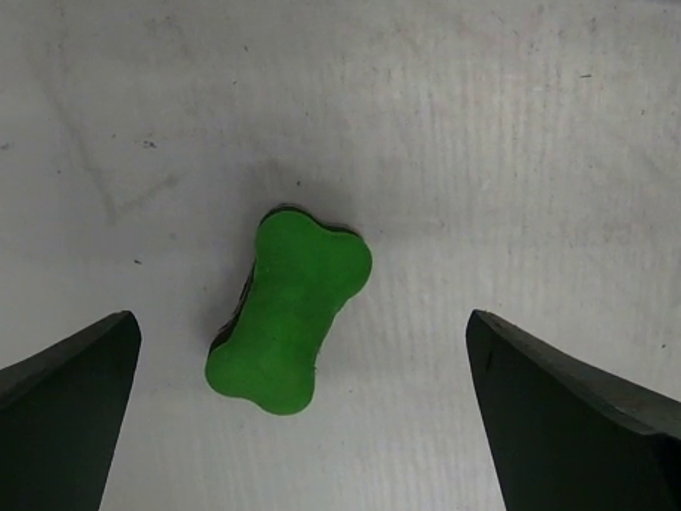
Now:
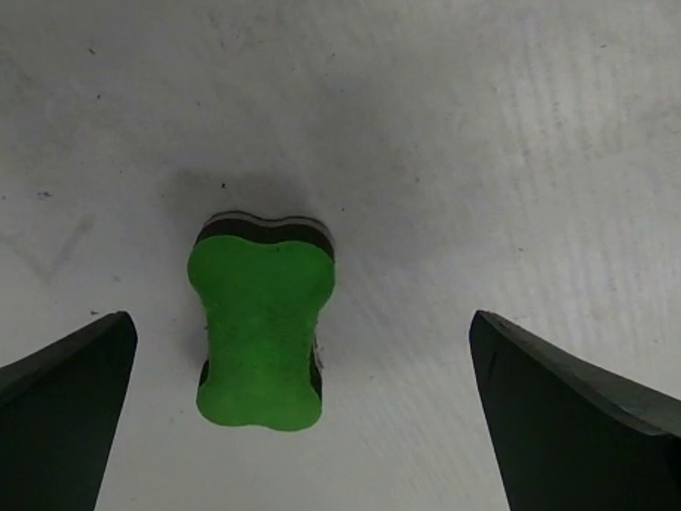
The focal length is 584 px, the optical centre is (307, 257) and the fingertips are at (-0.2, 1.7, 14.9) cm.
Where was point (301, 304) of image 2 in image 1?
[335, 289]
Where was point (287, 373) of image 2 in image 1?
[298, 352]
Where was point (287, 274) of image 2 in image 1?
[334, 259]
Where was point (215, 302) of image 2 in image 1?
[267, 267]
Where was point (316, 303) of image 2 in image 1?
[347, 292]
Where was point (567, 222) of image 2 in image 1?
[538, 291]
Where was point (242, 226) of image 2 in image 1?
[308, 214]
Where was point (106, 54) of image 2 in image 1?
[255, 54]
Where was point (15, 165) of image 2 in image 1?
[139, 113]
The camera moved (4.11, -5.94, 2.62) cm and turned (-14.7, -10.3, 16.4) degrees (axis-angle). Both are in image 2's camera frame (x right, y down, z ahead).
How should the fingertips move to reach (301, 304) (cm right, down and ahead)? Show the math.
In image 1: (335, 289)
Lens distortion: small
Corrected for the turn = (335, 289) rotated by (14.7, 10.3, -16.4) degrees = (429, 113)
Disparity in y = 113 - 304 = -191 px
Pixels from centre = 113 - 257 = -144 px
Depth = (focal length * move down - pixels from centre * move ahead) / disparity = (584 * (-5.94) - (-144) * 2.62) / (-191) = (-3468.96 - (-377.28)) / (-191) = -3091.68 / (-191) = 16.2 cm
Right of the camera = (x - centre x) * depth / focal length = (301 - 307) * 16.2 / 584 = -0.2 cm
Down from the camera = (y - centre y) * depth / focal length = (304 - 257) * 16.2 / 584 = 1.3 cm
Offset = (right, down, depth) - fingertips = (-0.2, 1.3, 16.2) - (-0.2, 1.7, 14.9) = (0.0, -0.4, 1.3) cm
Would the fingertips close on that exact spot? maybe
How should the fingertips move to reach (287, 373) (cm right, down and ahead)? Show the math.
In image 1: (298, 352)
Lens distortion: small
Corrected for the turn = (298, 352) rotated by (14.7, 10.3, -16.4) degrees = (409, 187)
Disparity in y = 187 - 373 = -186 px
Pixels from centre = 187 - 257 = -70 px
Depth = (focal length * move down - pixels from centre * move ahead) / disparity = (584 * (-5.94) - (-70) * 2.62) / (-186) = (-3468.96 - (-183.4)) / (-186) = -3285.56 / (-186) = 17.7 cm
Right of the camera = (x - centre x) * depth / focal length = (287 - 307) * 17.7 / 584 = -0.6 cm
Down from the camera = (y - centre y) * depth / focal length = (373 - 257) * 17.7 / 584 = 3.5 cm
Offset = (right, down, depth) - fingertips = (-0.6, 3.5, 17.7) - (-0.2, 1.7, 14.9) = (-0.4, 1.8, 2.8) cm
Would the fingertips close on that exact spot? no
